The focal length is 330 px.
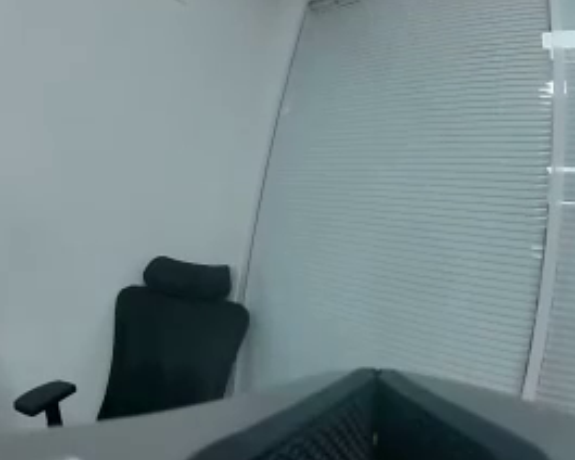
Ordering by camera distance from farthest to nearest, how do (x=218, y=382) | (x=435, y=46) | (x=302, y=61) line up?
(x=302, y=61) > (x=218, y=382) > (x=435, y=46)

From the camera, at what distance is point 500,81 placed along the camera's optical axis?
0.767 meters

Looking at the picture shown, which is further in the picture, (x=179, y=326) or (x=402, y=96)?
(x=179, y=326)

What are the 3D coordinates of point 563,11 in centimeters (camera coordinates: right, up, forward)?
(78.3, 67.0, 63.5)

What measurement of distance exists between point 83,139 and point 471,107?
4.399 ft

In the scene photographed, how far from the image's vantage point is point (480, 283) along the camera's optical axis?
30.07 inches

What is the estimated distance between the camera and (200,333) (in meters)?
1.258

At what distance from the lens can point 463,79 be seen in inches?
33.41

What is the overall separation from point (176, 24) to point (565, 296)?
5.642ft

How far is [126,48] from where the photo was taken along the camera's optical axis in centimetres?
120.3

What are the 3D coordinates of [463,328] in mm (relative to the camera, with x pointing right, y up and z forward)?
(463, -277, 782)

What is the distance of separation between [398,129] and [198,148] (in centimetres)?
86.9

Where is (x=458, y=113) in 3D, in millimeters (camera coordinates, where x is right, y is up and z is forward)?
(499, 353, 851)

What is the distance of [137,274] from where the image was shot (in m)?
1.333

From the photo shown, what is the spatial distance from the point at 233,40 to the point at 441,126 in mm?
1112

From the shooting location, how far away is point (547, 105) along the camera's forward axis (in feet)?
2.196

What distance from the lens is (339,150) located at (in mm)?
1139

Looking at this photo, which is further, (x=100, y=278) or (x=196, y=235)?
(x=196, y=235)

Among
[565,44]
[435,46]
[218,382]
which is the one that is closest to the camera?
[565,44]

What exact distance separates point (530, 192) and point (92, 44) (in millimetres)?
1572

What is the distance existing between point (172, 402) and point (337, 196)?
3.186 ft

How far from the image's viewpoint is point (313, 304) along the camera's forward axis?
3.730 feet

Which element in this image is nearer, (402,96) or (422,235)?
(422,235)
